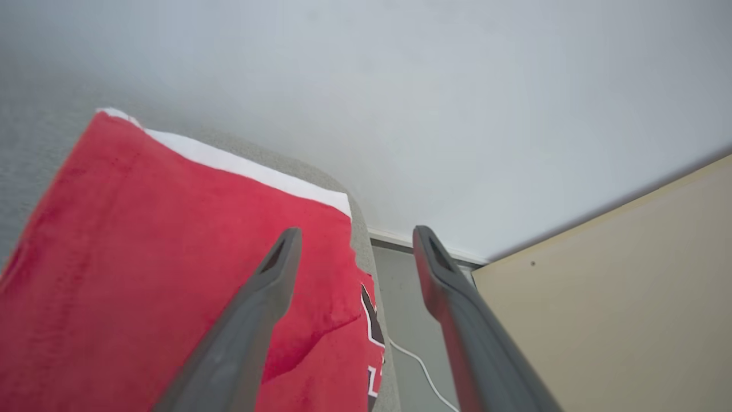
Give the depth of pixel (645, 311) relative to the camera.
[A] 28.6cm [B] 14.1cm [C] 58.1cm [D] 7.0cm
[C]
